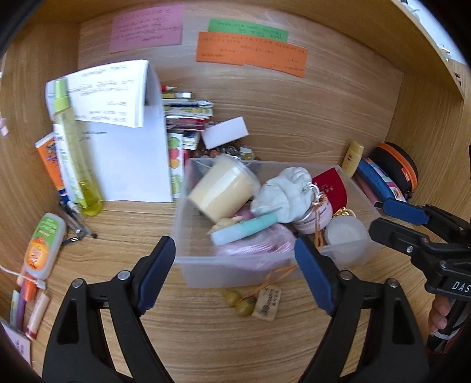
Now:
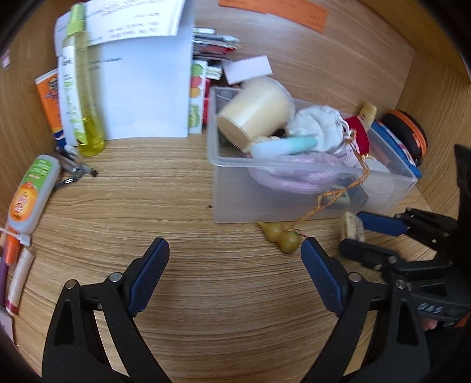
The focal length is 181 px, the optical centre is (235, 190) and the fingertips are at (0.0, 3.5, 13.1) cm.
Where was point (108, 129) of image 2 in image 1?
[104, 191]
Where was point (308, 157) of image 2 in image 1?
[260, 241]
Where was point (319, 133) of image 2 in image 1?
[283, 205]
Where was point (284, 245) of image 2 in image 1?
[239, 310]
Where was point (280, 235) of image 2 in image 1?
[235, 303]
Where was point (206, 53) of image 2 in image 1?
[181, 124]
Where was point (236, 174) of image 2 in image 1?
[194, 265]
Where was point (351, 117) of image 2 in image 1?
[329, 169]
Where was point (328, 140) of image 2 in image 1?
[293, 212]
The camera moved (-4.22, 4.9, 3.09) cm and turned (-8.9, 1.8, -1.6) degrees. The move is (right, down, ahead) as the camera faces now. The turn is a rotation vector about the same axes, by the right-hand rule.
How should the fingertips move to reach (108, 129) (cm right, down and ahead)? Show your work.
In image 1: (104, 191)
Lens distortion: too large to triangulate
Depth ≈ 21.0 cm
Right of the camera ≈ -19.0 cm
Down from the camera ≈ -9.2 cm
Offset = (right, down, depth) − fingertips = (-19.0, -9.2, 21.0) − (0.0, 3.5, 13.1) = (-19.0, -12.7, 7.9) cm
Between the fingers? no
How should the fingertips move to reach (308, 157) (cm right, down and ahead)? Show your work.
In image 1: (260, 241)
Lens distortion: too large to triangulate
Depth ≈ 13.7 cm
Right of the camera ≈ 5.9 cm
Down from the camera ≈ -2.7 cm
Offset = (right, down, depth) − fingertips = (5.9, -2.7, 13.7) − (0.0, 3.5, 13.1) = (5.9, -6.2, 0.6) cm
Between the fingers? no
